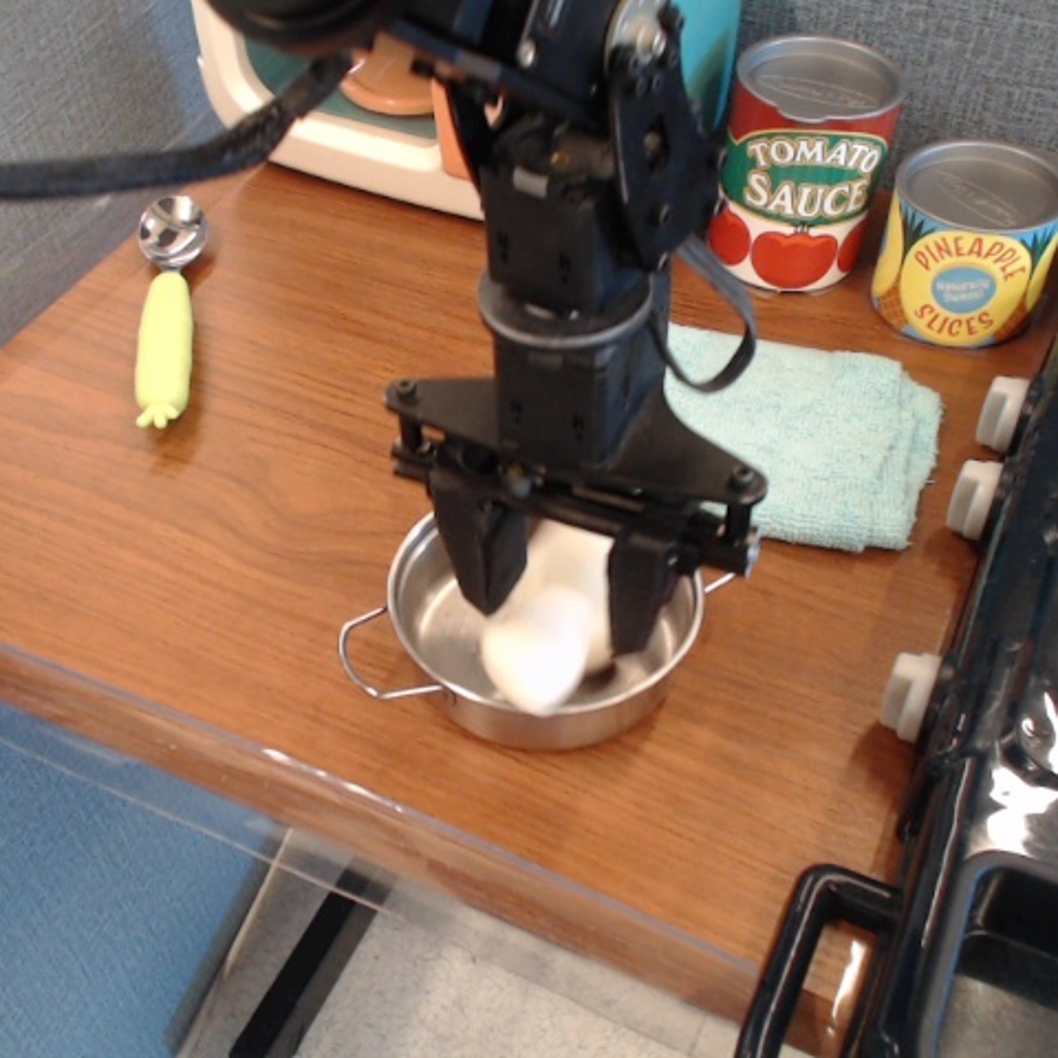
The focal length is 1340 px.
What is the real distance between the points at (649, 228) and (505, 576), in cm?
13.4
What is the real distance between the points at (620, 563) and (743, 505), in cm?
3.7
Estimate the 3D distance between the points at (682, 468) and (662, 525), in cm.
1.6
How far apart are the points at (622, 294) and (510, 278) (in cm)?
2.5
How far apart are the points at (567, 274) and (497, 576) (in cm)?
11.6
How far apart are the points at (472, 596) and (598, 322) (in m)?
0.110
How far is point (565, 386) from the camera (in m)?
0.311
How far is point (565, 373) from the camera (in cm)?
30.8
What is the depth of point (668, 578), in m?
0.336
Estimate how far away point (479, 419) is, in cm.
34.3
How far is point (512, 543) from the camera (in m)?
0.383
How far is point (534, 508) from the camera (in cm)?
35.4
